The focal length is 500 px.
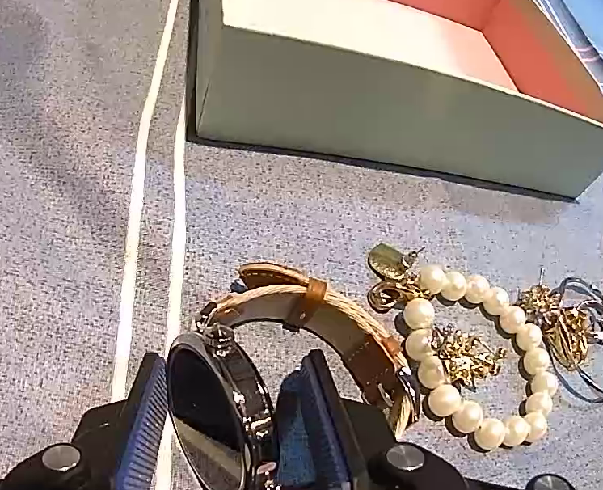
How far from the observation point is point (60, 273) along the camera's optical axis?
0.404 feet

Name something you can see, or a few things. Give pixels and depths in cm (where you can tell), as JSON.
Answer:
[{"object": "pearl bracelet", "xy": [481, 356]}, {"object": "open box", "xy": [400, 114], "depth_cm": 17.1}, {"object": "wristwatch", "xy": [230, 421], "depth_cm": 9.4}]

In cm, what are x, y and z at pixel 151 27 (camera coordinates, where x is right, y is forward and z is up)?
(-6.3, 19.4, 9.5)

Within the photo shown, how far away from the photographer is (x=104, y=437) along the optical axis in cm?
7.7

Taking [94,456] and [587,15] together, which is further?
[587,15]

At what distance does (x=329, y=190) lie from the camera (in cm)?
17.4

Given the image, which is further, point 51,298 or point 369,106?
point 369,106

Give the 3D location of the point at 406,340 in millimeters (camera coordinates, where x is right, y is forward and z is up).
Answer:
(32, 147, -29)

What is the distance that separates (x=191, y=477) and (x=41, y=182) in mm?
96

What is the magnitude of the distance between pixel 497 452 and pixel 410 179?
0.349 feet

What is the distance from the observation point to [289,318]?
13.8 centimetres

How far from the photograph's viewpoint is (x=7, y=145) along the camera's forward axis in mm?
137

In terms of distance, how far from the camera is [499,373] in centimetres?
15.6

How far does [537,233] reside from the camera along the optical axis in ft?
0.669

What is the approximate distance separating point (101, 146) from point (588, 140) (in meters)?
0.200

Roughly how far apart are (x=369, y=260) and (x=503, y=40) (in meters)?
0.216

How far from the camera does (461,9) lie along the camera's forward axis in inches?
11.44

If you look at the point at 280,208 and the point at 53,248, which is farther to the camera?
the point at 280,208
